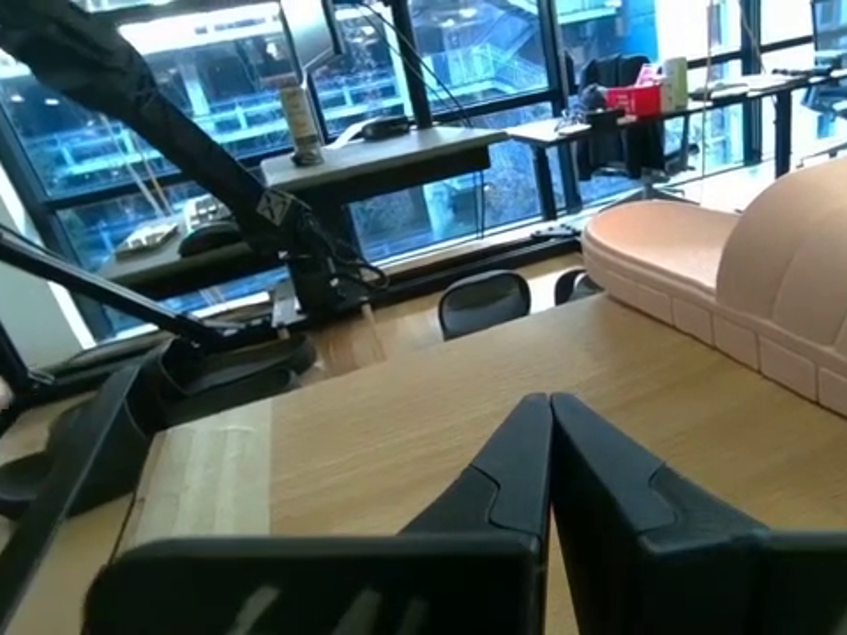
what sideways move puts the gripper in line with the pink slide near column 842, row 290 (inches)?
3.7 in right.

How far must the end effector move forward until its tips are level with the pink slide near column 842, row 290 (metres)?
It's 0.069 m.

